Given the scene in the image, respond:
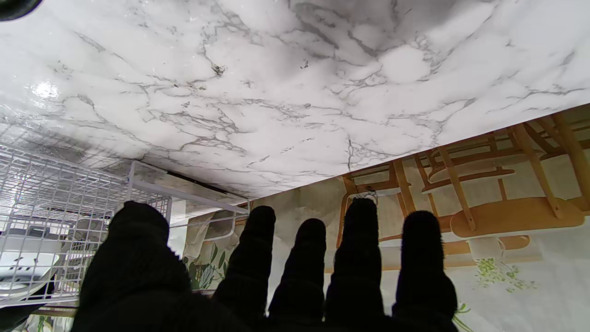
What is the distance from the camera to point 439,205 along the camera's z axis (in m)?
0.508

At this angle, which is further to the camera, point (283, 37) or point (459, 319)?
point (459, 319)

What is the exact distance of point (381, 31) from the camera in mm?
163

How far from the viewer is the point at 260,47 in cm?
17.0

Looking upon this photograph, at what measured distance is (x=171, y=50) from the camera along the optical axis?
16.8 centimetres

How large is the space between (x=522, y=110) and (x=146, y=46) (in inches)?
13.93

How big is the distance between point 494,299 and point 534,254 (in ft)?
0.312

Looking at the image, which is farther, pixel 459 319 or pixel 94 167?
pixel 459 319

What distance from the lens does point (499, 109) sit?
26.0cm

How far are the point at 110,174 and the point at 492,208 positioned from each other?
0.608m

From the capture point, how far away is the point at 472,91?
22.9 centimetres

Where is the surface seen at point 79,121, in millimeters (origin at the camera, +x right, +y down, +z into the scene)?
(-199, -52, 236)

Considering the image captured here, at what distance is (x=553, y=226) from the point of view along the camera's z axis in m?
0.391

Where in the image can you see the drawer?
(69, 193)

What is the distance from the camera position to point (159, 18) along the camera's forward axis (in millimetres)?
146

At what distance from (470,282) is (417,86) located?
38.8 cm

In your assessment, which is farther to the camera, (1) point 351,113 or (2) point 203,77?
(1) point 351,113

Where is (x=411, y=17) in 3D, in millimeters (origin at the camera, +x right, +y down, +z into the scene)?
(76, -98, 155)
